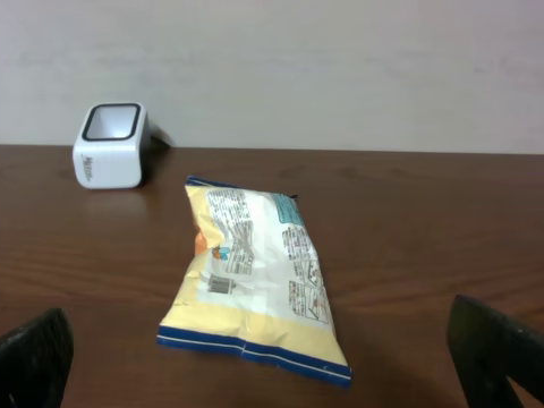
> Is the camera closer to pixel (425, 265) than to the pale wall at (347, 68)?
yes
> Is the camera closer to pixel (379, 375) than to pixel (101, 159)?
yes
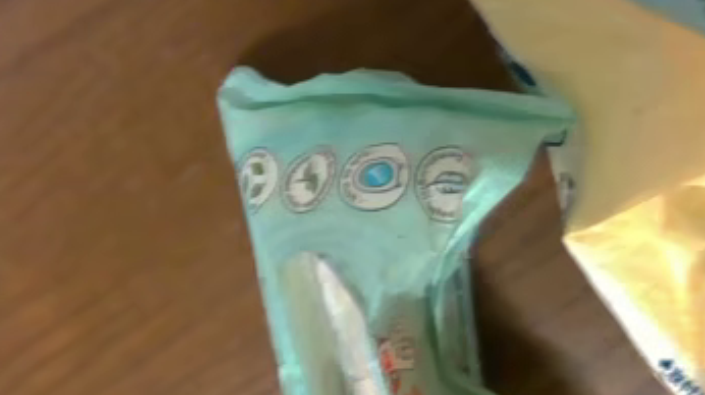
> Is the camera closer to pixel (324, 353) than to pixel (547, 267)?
yes
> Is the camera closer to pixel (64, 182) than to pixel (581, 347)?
no
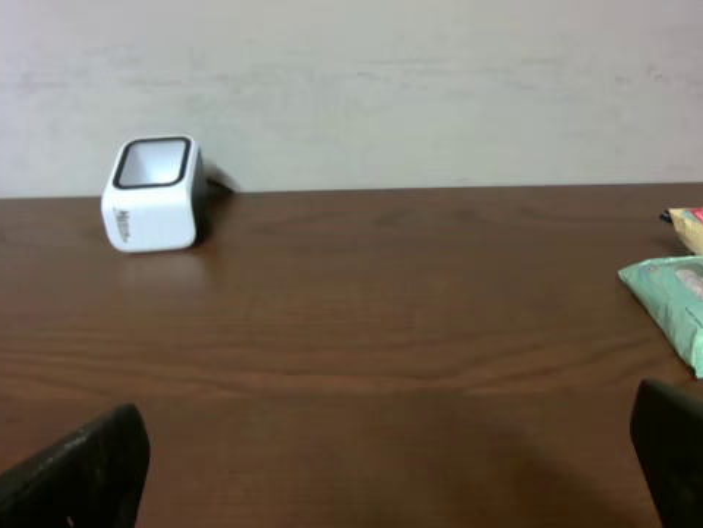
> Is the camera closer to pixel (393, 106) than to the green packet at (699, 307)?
no
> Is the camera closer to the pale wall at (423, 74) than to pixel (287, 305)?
no
